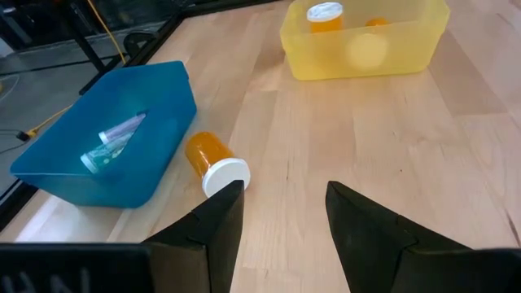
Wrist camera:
Input: Operator question: is the blue bin near (107, 139) to the gripper's left in this view? Yes or no?
Output: yes
Input: How far ahead of the fingertips, along the approach axis, is the yellow bin near (367, 49) (centimetres)?
Output: 24.0
Input: If the end effector travels 50 cm straight along where it's pointed, does it stop short of the blue bin near (107, 139)? Yes or no?
Output: no
